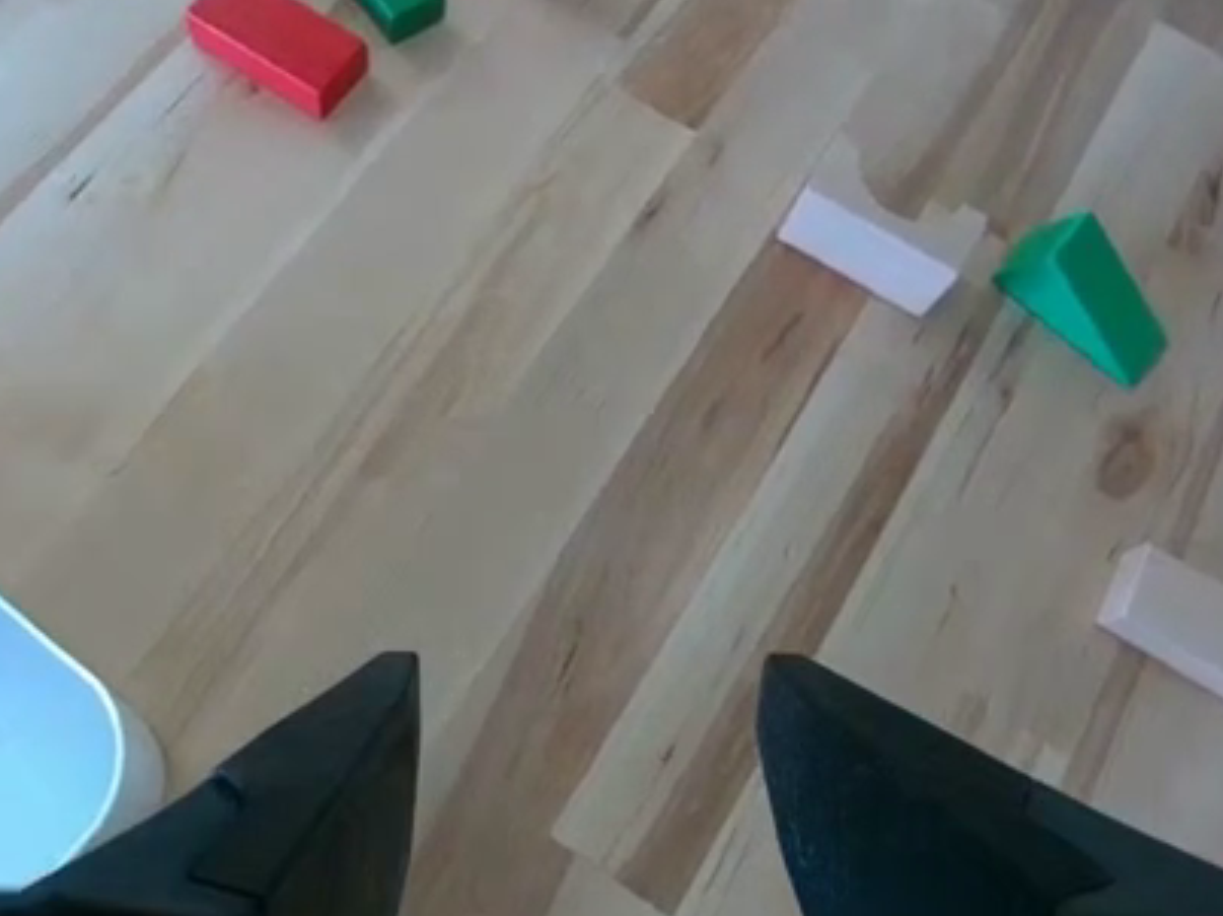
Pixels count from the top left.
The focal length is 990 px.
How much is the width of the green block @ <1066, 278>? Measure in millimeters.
34 millimeters
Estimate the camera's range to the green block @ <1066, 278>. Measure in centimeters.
34.9 centimeters
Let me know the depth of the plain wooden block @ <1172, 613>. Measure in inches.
12.7 inches
